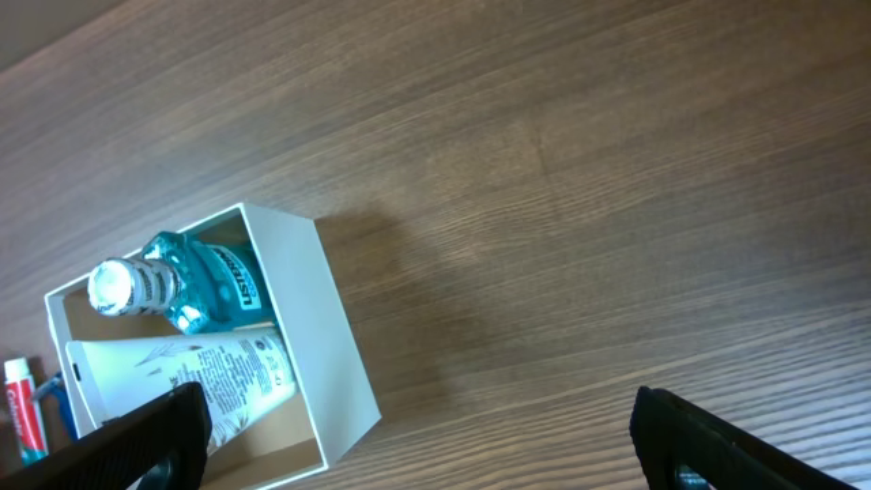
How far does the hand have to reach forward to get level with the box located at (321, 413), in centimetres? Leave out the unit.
14.5

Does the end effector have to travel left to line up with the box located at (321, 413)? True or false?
True.

